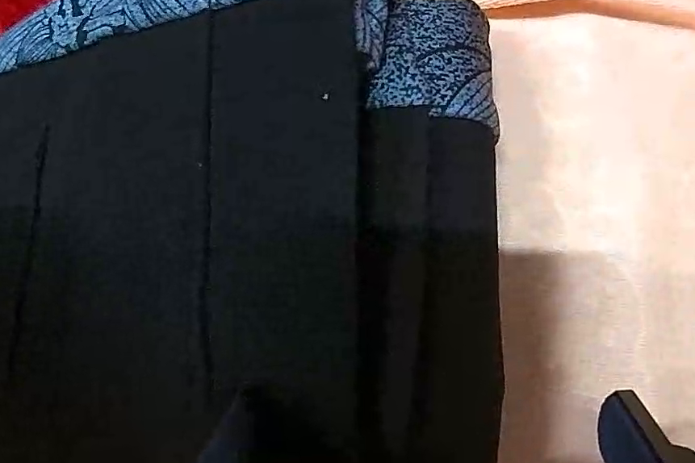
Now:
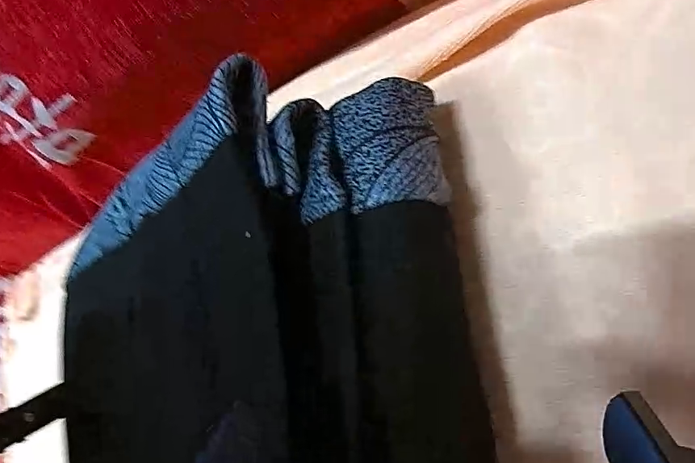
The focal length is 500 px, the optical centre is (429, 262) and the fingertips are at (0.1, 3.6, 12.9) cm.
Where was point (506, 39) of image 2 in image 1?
[552, 17]
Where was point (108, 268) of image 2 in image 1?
[16, 88]
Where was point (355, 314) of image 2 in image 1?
[424, 223]
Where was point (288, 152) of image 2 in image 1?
[379, 23]
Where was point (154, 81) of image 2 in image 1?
out of view
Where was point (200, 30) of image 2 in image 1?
out of view
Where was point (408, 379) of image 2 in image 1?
[469, 309]
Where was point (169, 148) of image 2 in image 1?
out of view
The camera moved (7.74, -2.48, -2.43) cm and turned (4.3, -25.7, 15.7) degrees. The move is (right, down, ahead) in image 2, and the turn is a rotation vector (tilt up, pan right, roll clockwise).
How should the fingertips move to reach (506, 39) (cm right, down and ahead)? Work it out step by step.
In image 1: (552, 17)
Lens distortion: significant, but it mostly cancels in the depth
Without the rotation = (552, 17) rotated by (-4.3, 25.7, -15.7) degrees = (737, -44)
Disparity in x = 737 - 506 = 231 px
Pixels from centre = 737 - 429 = 308 px
Depth = (focal length * move right - pixels from centre * move ahead) / disparity = (500 * 7.74 - 308 * (-2.43)) / 231 = (3870 - (-748.44)) / 231 = 4618.44 / 231 = 20.0 cm
Right of the camera ≈ 3.4 cm
Down from the camera ≈ -9.7 cm
From the fingertips = (right, down, depth) - fingertips = (3.4, -9.7, 20.0) - (0.1, 3.6, 12.9) = (3.3, -13.3, 7.1) cm
Would closing now pinch that exact spot? no
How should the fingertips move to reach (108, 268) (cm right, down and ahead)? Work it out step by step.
In image 1: (16, 88)
Lens distortion: too large to triangulate
Depth by eye ≈ 23.1 cm
Right of the camera ≈ -17.4 cm
Down from the camera ≈ 0.3 cm
From the fingertips = (right, down, depth) - fingertips = (-17.4, 0.3, 23.1) - (0.1, 3.6, 12.9) = (-17.5, -3.3, 10.2) cm
Would closing now pinch that exact spot? no
